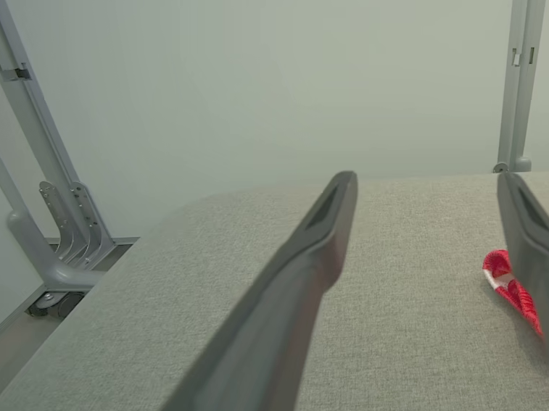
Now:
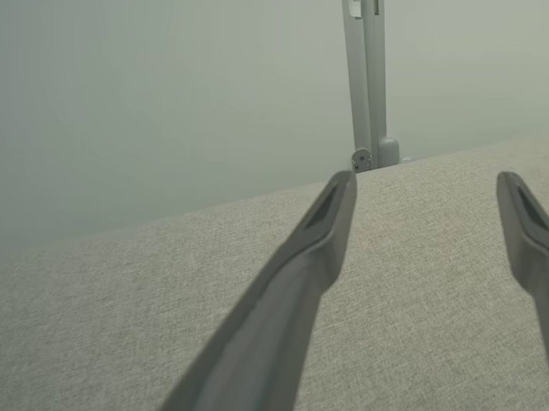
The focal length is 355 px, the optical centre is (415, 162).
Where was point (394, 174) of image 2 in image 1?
[535, 174]
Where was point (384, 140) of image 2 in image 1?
[519, 159]
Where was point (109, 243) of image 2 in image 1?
[376, 183]
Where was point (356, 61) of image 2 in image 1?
[509, 96]
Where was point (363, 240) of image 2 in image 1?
hidden
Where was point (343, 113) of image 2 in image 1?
[493, 134]
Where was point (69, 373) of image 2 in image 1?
[381, 228]
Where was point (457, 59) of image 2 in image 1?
out of view
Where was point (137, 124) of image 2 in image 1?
[362, 124]
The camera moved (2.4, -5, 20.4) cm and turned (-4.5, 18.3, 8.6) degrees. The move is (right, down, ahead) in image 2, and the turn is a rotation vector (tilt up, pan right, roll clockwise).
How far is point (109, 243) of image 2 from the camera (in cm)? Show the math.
Same point in image 1: (376, 183)
Lens distortion: too large to triangulate
Estimated depth ≈ 26.2 cm
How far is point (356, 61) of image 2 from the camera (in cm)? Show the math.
Same point in image 1: (509, 96)
Lens distortion: small
Corrected for the turn = (509, 96) rotated by (4.5, -18.3, -8.6) degrees = (382, 64)
Parallax in x = 382 - 356 = 26 px
Pixels from centre = 382 - 415 = -33 px
Depth = (focal length * move right - pixels from centre * move ahead) / parallax = (355 * 2.4 - (-33) * 20.4) / 26 = (852 - (-673.2)) / 26 = 1525.2 / 26 = 58.7 cm
